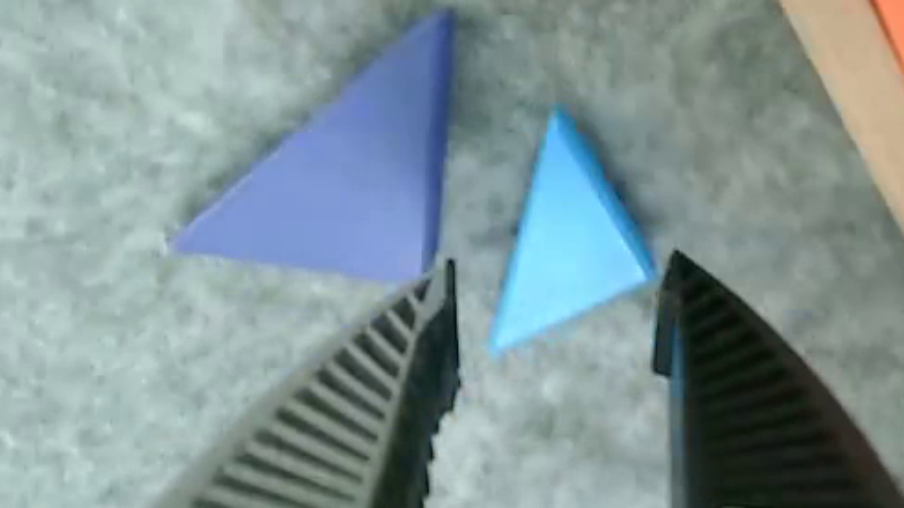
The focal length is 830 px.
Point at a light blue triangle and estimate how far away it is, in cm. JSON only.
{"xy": [580, 254], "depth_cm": 14.2}
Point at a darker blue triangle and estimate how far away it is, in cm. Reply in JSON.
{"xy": [345, 199], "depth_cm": 13.6}
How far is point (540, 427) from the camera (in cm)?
16.4
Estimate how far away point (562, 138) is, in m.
0.137
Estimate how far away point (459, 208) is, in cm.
14.8
